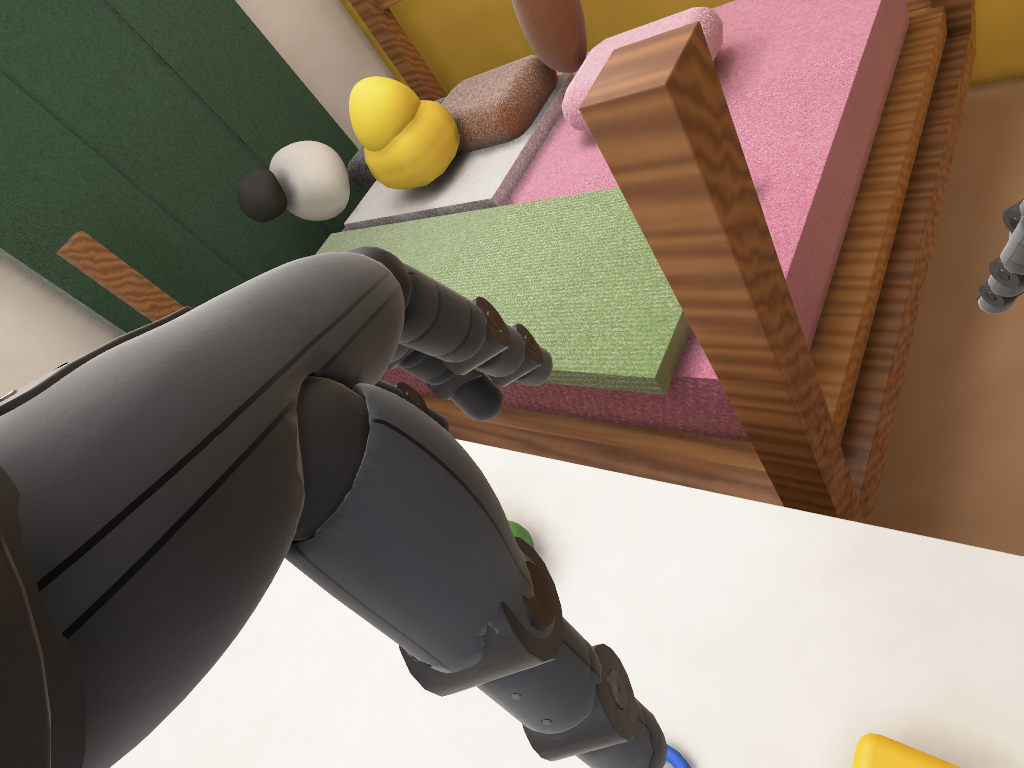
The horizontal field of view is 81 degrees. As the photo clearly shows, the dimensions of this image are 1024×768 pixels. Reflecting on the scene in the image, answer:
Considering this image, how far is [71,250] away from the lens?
5.479 ft

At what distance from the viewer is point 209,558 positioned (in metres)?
0.06

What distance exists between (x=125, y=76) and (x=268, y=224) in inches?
24.23

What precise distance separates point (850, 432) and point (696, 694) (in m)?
0.73

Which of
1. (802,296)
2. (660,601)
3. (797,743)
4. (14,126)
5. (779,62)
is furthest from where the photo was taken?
(14,126)

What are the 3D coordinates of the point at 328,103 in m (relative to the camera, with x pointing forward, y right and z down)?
(2.590, -0.789, -1.206)

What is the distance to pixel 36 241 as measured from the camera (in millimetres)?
1793

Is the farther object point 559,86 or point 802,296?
point 559,86

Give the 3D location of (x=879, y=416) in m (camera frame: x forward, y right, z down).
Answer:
(1.082, 0.660, 0.058)

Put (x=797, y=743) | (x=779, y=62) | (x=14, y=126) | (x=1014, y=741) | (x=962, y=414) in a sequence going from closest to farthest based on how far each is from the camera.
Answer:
(x=1014, y=741) < (x=797, y=743) < (x=962, y=414) < (x=779, y=62) < (x=14, y=126)

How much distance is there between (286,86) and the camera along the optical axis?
7.598 feet

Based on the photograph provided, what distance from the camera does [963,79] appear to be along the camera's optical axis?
149.7 centimetres

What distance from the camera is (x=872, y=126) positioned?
4.426ft

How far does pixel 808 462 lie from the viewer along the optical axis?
0.82 m

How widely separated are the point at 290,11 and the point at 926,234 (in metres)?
2.43

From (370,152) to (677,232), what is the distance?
148.2cm

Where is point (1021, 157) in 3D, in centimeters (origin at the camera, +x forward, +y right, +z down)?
(158.2, 133.8, -59.5)

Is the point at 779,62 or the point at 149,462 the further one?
the point at 779,62

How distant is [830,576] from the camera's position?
21.41 inches

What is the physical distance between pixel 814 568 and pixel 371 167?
5.547 feet

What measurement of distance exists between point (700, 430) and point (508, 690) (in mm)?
1094

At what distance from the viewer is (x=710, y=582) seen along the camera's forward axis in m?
0.60

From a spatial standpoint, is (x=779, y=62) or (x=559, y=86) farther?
(x=559, y=86)
